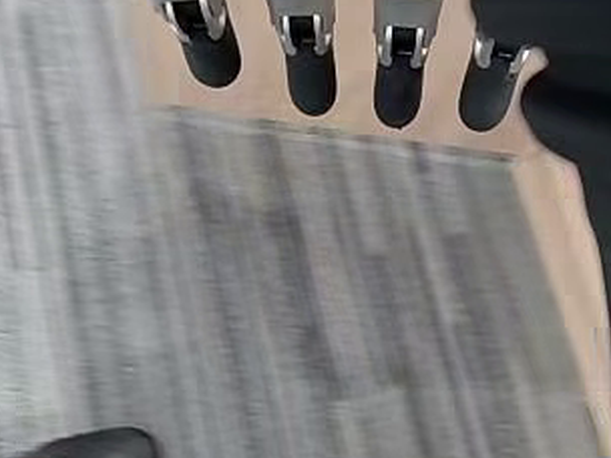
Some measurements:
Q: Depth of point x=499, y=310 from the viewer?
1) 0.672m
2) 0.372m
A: 1)
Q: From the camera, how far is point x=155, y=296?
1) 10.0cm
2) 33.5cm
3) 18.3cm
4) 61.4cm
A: 4)
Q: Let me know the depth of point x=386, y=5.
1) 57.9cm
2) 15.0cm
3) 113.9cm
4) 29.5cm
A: 2)
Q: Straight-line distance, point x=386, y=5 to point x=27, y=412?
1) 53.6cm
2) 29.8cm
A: 1)
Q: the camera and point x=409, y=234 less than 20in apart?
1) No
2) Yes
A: 1)
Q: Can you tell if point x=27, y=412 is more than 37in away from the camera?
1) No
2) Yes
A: 1)
